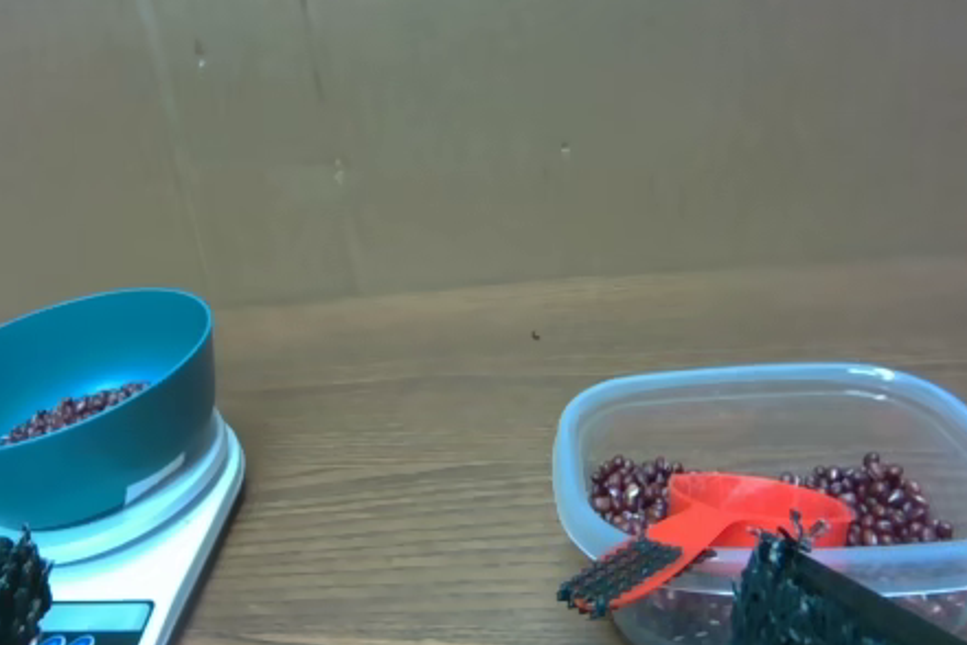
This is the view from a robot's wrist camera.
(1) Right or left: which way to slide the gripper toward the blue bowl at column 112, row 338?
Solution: left
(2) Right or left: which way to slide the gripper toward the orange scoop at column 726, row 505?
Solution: right
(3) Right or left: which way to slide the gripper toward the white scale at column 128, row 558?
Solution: left
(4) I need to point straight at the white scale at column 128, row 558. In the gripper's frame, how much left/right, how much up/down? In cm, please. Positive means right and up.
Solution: -13, -18
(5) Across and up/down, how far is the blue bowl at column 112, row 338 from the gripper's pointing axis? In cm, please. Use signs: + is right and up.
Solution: -18, -13
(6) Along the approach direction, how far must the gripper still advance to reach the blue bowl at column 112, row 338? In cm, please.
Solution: 33
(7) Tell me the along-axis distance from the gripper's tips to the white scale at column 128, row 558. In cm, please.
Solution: 19
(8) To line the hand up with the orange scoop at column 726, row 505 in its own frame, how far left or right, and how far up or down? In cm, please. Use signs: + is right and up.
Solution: 12, -11
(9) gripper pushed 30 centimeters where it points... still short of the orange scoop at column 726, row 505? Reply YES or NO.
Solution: NO
